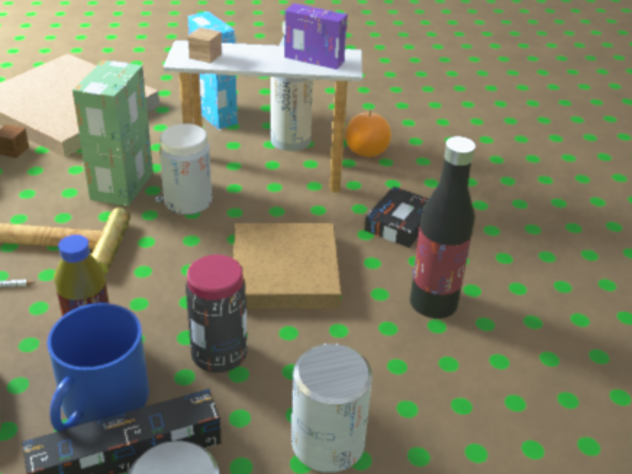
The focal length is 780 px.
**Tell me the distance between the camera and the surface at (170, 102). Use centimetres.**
134.6 cm

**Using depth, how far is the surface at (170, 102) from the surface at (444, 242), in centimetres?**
65.7 cm

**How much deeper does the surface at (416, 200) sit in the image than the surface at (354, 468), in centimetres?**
31.1 cm

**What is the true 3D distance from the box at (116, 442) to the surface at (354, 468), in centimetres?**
23.3 cm

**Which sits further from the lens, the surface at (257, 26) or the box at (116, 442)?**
the surface at (257, 26)

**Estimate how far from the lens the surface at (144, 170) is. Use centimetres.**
113.9 cm

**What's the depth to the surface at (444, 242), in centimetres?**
88.2 cm

